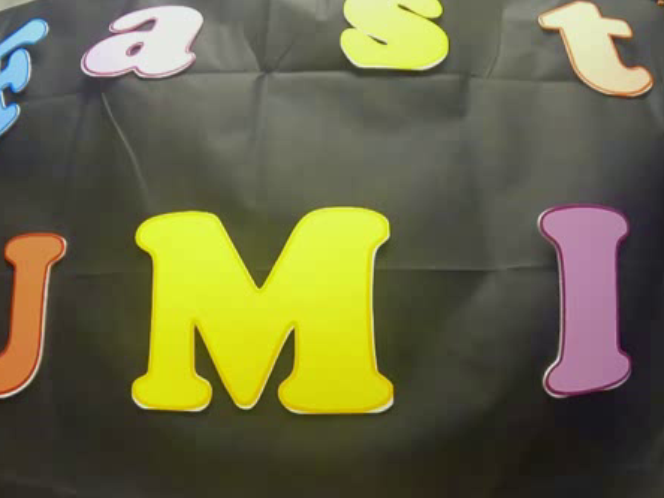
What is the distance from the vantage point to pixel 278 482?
56.1 cm

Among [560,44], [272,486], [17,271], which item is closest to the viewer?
[272,486]

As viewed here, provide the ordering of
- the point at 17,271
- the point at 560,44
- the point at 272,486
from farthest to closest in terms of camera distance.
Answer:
the point at 560,44
the point at 17,271
the point at 272,486

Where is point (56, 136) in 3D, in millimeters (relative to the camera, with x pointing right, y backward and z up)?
(-468, -701, 233)

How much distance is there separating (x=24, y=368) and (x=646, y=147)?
1.098 m

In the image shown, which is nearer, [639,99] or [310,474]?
[310,474]

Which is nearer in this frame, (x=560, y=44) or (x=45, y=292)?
(x=45, y=292)

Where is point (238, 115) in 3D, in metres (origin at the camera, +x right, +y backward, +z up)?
(-0.146, -0.716, 0.240)

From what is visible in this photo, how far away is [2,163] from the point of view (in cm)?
68.9

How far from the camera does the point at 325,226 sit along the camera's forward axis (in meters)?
0.654

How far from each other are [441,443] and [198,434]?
0.330 meters

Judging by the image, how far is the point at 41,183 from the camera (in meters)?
0.678

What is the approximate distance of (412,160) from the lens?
0.692m

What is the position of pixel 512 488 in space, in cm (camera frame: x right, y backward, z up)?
(25.8, -56.1, -37.7)

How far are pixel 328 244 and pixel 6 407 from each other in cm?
57.6

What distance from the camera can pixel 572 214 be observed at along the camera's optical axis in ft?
2.141

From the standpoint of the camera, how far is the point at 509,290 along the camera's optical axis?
2.056 ft

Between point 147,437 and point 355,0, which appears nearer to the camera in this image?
point 147,437

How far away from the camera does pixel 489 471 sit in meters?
0.566

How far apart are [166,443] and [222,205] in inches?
15.24

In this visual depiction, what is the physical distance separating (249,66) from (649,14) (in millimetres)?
912

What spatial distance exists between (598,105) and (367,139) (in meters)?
0.429

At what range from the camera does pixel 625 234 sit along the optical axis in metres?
0.645
